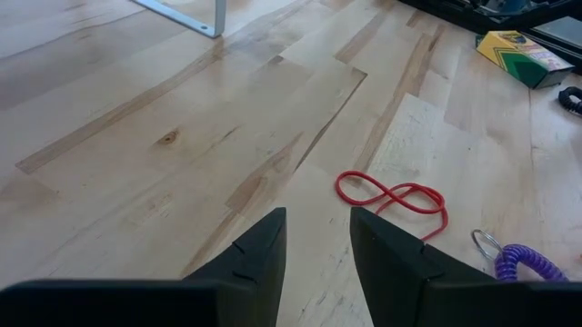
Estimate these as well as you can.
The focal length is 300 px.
### I want to know how far the spot at pixel (426,63) is from the spot at pixel (69,143).
A: 6.7 inches B: 9.9 inches C: 14.6 inches D: 4.5 inches
C

### Estimate the distance from the camera to the spot at pixel (99,272).
A: 5.5 inches B: 1.8 inches C: 3.2 inches
A

### So which is further, the spot at pixel (555,234) or the spot at pixel (393,64)?
A: the spot at pixel (393,64) B: the spot at pixel (555,234)
A

### How far off is the spot at pixel (555,234) from the spot at pixel (99,272)?
A: 7.7 inches B: 17.9 inches C: 11.7 inches
C

